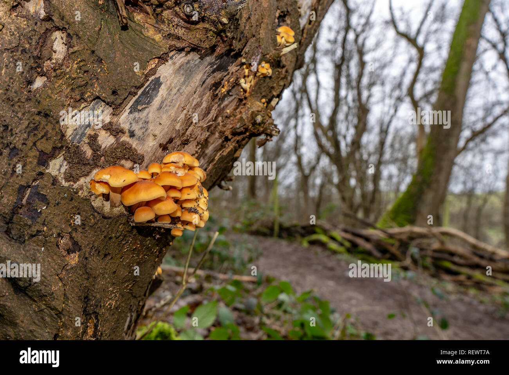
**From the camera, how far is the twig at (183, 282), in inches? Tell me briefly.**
Roughly 17.1 inches from the viewpoint.

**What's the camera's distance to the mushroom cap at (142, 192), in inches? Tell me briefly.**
Depth: 11.4 inches.

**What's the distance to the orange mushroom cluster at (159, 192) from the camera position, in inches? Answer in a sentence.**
It's about 11.7 inches away.

